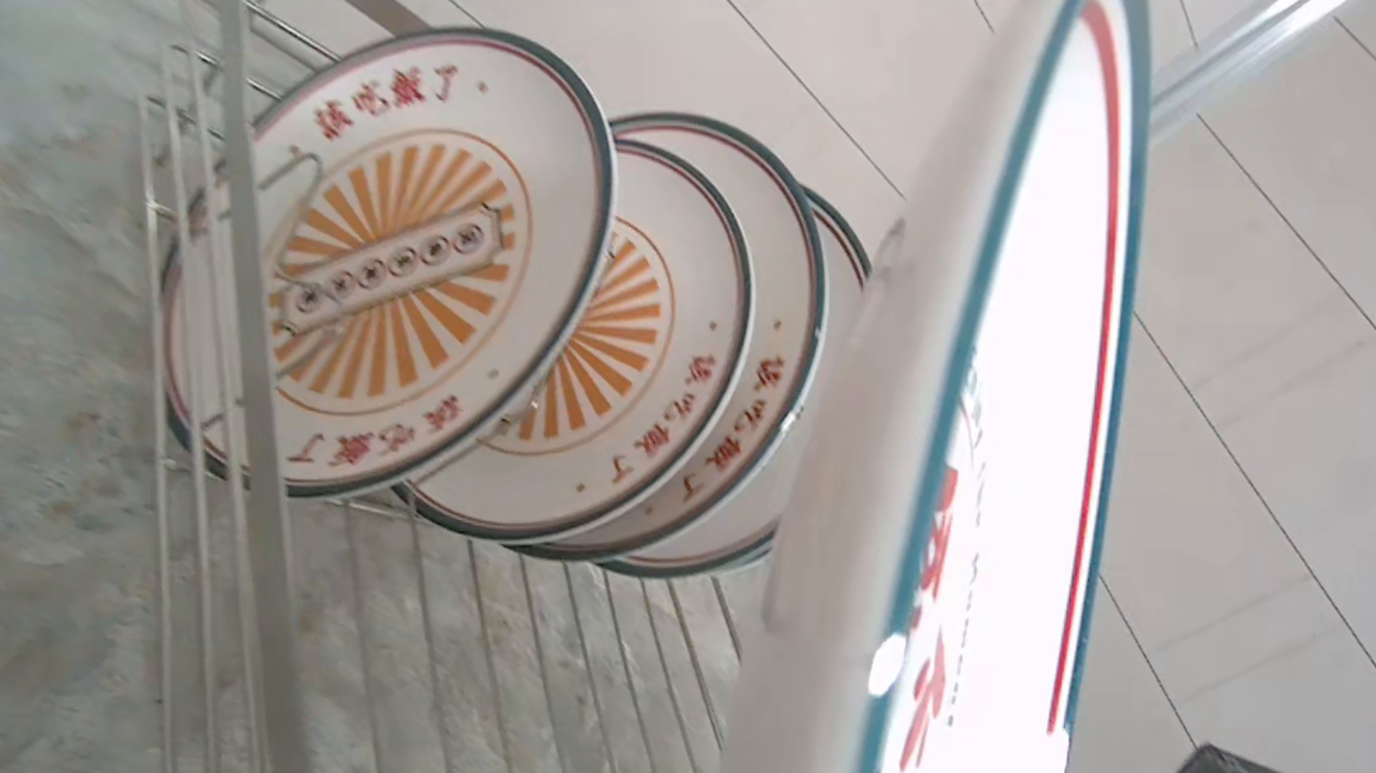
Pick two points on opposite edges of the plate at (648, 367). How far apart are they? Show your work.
True size ≈ 16.1 cm
Opposite edges: (512, 543), (720, 196)
Apparent size = √((720 - 512)² + (543 - 196)²) = 405 px
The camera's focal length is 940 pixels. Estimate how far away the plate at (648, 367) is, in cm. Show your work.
Depth = focal length × true size / apparent size = 940 × 16.1 / 405 = 37.4 cm
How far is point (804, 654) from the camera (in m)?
0.068
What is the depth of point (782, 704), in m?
0.068
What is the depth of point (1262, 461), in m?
0.737
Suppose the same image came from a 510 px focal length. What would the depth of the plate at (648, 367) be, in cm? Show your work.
Depth = focal length × true size / apparent size = 510 × 16.1 / 405 = 20.3 cm
